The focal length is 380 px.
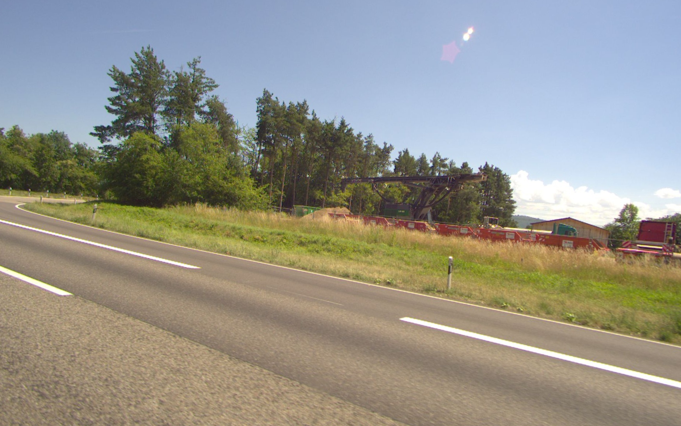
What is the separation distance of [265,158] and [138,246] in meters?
46.0

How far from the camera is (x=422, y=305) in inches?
347

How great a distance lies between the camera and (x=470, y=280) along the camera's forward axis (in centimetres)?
1485

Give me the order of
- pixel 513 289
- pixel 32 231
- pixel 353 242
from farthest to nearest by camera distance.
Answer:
1. pixel 353 242
2. pixel 32 231
3. pixel 513 289

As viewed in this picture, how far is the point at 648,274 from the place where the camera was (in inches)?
614

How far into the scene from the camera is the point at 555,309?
9620 mm

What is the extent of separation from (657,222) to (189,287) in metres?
39.5

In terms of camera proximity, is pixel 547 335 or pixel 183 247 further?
pixel 183 247

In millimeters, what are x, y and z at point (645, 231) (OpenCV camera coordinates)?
(26755, 1519, 33110)

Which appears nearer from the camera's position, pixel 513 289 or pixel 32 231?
pixel 513 289

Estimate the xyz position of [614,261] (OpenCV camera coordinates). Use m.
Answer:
(14.27, 2.44, 19.61)

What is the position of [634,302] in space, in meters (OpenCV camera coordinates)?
(9.79, 2.85, 12.50)

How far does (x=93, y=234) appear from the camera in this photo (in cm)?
1642

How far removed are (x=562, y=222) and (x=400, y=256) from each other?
172 ft

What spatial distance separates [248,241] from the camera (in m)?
22.6

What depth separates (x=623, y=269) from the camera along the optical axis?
16282 millimetres

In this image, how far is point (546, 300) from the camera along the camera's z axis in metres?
10.4

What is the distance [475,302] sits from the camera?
1013cm

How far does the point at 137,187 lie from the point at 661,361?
45729 mm

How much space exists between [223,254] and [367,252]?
6.97 meters

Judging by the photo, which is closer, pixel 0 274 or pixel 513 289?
pixel 0 274

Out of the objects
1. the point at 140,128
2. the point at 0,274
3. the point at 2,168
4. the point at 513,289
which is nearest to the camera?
the point at 0,274

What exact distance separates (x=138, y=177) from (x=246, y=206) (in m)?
11.8
